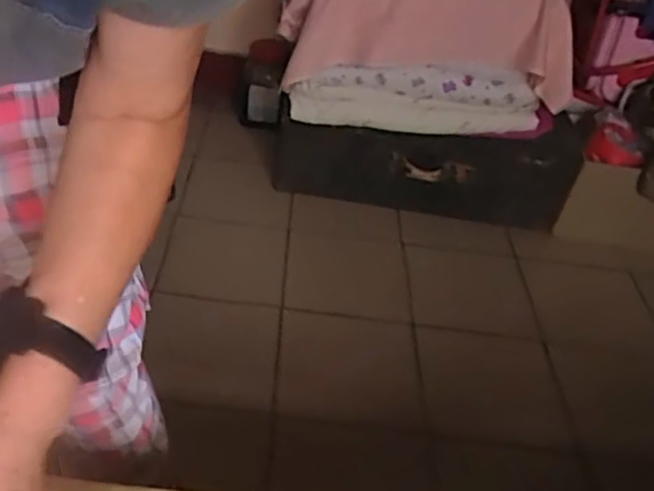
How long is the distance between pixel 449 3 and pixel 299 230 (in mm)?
625

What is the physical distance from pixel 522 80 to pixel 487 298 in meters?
0.499

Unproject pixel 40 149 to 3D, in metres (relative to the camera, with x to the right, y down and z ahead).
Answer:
(-0.263, -0.089, 0.596)

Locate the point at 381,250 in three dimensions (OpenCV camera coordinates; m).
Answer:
(0.132, 0.012, 1.668)

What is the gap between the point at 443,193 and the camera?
1.702 meters

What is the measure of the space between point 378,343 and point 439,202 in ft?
1.392

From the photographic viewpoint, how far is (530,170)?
166.6cm

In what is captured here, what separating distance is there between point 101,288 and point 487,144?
4.496ft

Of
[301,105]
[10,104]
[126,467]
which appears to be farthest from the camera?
[301,105]

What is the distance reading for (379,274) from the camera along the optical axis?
63.76 inches

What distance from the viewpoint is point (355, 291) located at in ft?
5.159

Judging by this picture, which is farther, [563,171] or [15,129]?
[563,171]

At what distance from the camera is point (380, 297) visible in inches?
61.53

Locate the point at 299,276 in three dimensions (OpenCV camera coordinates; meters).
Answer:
(-0.065, 0.073, 1.571)

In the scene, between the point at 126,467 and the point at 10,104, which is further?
the point at 126,467

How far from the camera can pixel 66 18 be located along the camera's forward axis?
34.4 centimetres

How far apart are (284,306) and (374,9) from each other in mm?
678

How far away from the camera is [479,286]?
5.347 ft

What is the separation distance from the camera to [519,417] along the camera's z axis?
143.8 cm

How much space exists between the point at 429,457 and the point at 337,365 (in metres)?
0.261

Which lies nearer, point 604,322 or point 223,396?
point 223,396

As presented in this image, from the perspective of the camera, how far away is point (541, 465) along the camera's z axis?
4.450 feet

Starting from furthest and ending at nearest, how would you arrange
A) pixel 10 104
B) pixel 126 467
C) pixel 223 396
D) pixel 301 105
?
pixel 301 105 → pixel 223 396 → pixel 126 467 → pixel 10 104
